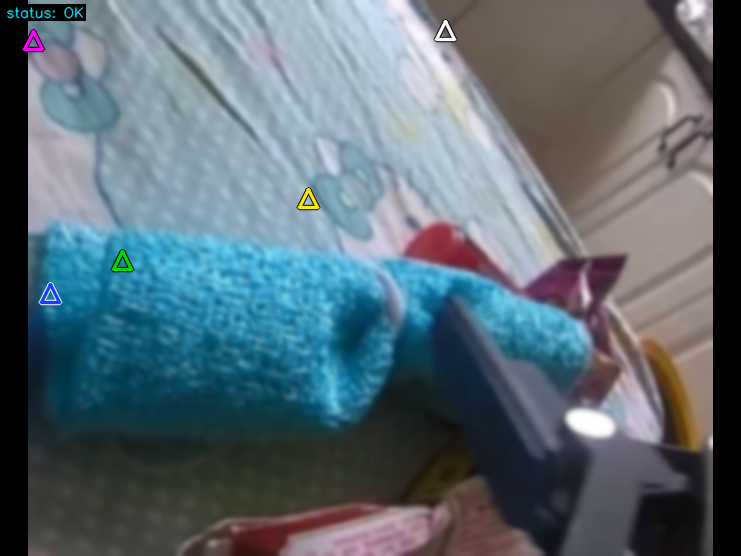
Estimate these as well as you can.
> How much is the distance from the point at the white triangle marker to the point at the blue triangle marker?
Around 1477 mm.
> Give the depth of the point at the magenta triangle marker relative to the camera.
Around 134 mm.
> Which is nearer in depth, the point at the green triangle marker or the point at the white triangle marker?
The point at the green triangle marker.
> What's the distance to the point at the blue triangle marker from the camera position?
Around 92 mm.
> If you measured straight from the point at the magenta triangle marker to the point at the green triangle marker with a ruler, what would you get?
Around 93 mm.
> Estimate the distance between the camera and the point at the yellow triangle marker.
Around 191 mm.
